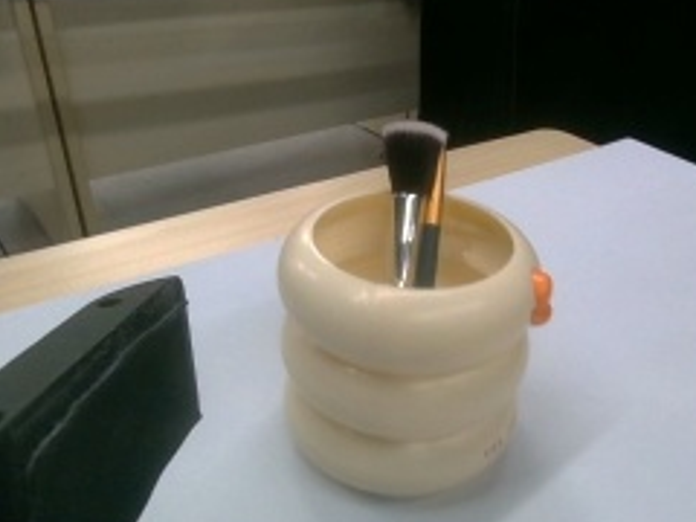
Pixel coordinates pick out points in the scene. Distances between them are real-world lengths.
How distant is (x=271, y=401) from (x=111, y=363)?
0.234 metres

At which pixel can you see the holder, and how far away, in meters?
(407,346), 0.210 meters

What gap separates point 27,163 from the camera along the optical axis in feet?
4.544

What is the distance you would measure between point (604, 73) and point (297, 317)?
3.996ft

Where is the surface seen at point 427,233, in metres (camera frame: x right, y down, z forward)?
(0.034, -0.011, 0.261)

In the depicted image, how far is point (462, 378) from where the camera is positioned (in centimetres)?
22.3

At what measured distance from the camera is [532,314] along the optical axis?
225mm

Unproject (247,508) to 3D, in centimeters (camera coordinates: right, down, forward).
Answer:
(-3.8, 9.7, 25.3)

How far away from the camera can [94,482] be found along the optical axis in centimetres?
7.0

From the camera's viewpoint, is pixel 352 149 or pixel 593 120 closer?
pixel 593 120

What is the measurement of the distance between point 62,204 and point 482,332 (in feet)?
4.685

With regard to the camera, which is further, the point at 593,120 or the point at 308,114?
the point at 308,114

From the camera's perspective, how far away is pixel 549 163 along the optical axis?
21.86 inches

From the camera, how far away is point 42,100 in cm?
134.6

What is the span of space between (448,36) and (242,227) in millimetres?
1076

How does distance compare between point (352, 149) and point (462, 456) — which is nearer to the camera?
point (462, 456)

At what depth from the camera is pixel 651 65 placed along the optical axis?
1.122 m

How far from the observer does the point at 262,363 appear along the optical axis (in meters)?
0.326
